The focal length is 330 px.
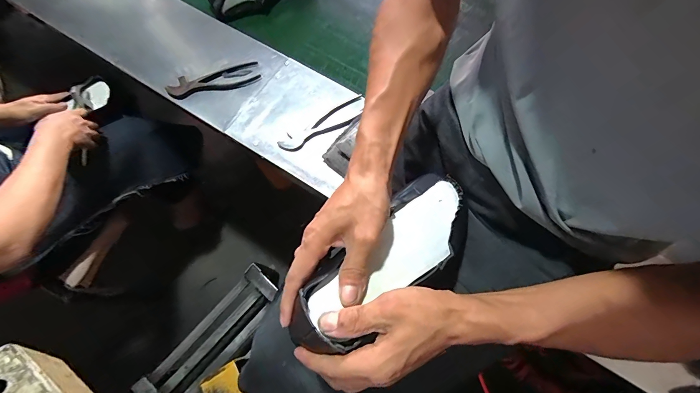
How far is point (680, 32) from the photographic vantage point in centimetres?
20.3

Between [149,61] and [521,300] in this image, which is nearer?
[521,300]

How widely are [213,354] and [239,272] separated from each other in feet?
1.351

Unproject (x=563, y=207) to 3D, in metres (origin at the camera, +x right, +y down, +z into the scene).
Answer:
(0.224, 0.012, 0.340)

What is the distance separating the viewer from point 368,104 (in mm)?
342

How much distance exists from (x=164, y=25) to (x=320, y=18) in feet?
1.221

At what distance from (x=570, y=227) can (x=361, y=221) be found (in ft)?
0.752

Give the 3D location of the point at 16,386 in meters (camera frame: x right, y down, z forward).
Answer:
(-0.470, 0.268, 0.489)

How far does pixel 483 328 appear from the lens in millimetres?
288

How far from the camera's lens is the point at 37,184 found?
0.634 m

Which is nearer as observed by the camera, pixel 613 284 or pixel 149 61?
pixel 613 284

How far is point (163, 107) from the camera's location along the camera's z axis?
0.997 metres

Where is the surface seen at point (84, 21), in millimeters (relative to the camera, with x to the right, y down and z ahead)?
(-635, -419, 810)

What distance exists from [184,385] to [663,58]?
118.1 centimetres

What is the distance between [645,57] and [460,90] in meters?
0.207

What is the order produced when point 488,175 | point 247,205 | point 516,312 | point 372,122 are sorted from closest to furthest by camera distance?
point 516,312 → point 372,122 → point 488,175 → point 247,205

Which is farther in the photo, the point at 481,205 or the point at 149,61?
the point at 149,61

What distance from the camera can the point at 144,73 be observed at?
746mm

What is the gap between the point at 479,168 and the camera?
0.413 metres

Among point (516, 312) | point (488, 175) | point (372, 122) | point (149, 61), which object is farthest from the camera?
point (149, 61)

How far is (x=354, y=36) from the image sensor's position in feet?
2.556

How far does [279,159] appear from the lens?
65.6 cm

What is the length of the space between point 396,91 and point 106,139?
2.659 ft
